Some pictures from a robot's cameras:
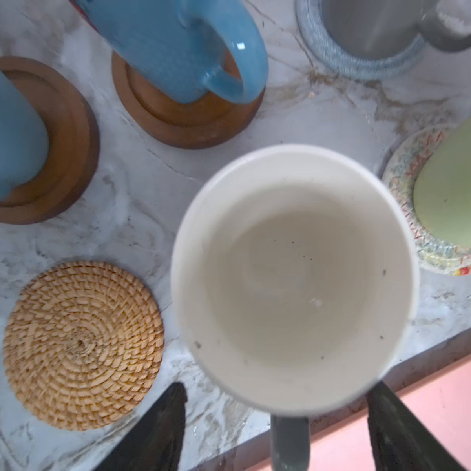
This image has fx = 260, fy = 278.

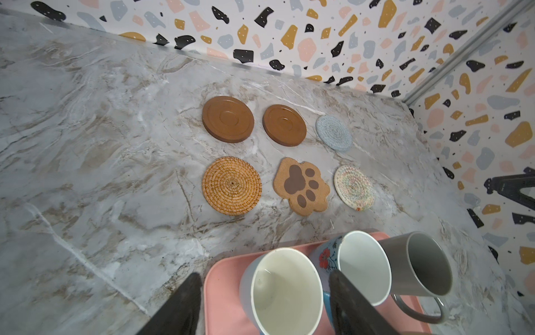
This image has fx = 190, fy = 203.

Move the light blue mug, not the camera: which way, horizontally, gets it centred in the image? Left
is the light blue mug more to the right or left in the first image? Left
